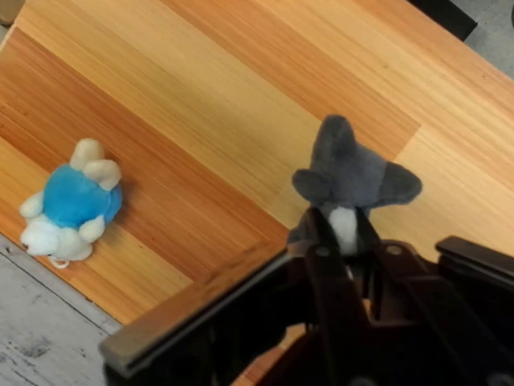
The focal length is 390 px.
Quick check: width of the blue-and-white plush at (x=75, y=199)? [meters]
Best guess: 0.040 meters.

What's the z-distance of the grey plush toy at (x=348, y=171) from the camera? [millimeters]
172 millimeters, roughly.

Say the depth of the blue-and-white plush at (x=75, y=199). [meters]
Looks like 0.208 meters.

